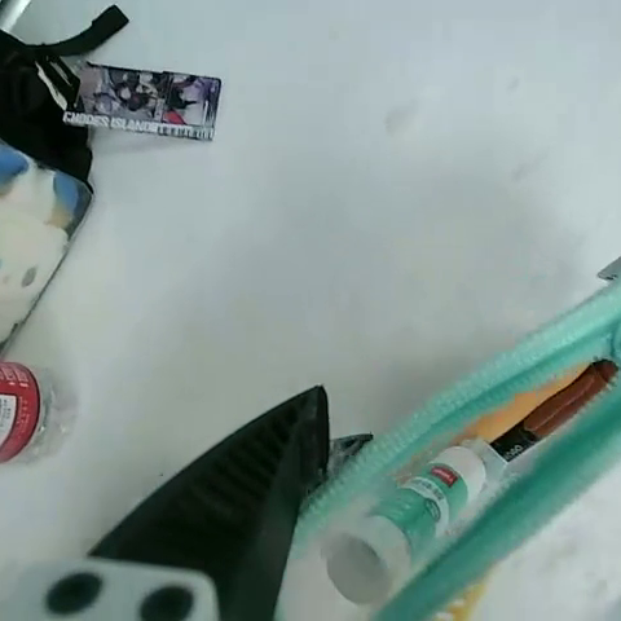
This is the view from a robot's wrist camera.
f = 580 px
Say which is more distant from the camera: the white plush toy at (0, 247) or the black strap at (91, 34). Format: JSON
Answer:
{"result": "black strap"}
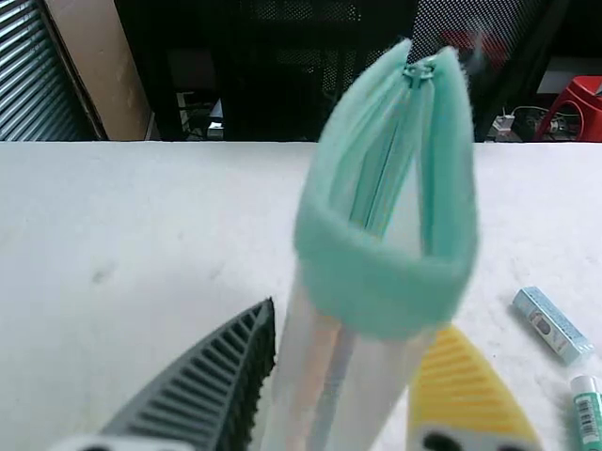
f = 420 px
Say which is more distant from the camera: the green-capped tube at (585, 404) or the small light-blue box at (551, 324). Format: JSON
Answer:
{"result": "small light-blue box"}
